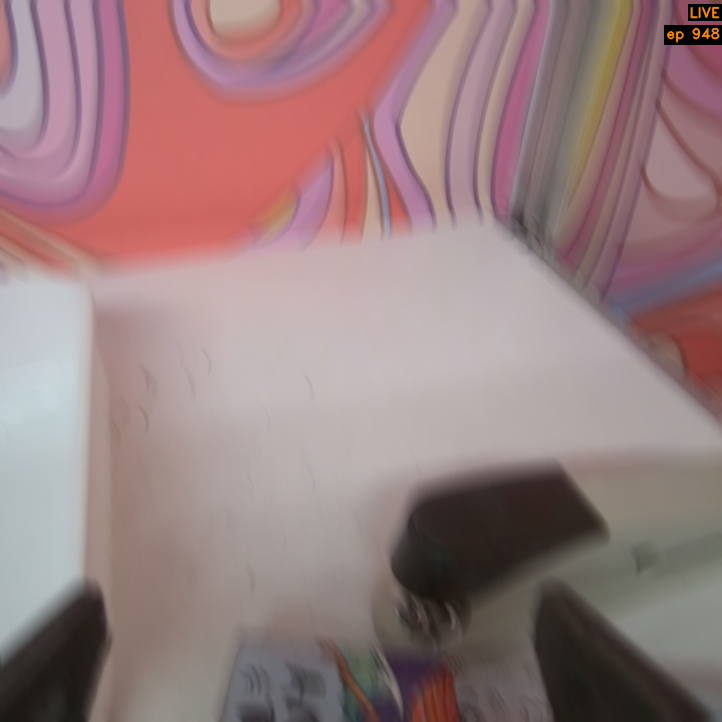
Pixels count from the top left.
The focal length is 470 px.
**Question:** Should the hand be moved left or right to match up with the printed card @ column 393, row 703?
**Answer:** Right

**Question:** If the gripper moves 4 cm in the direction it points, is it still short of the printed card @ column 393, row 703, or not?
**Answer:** No

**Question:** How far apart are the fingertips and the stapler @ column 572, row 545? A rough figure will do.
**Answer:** Approximately 10 cm

